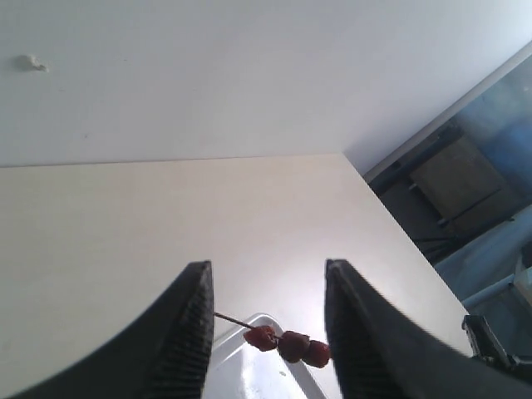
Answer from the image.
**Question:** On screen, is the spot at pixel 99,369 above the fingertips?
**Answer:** No.

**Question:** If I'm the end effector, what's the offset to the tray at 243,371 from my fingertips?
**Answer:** Left by 23 millimeters, down by 251 millimeters, forward by 217 millimeters.

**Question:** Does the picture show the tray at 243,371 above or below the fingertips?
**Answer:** Below.

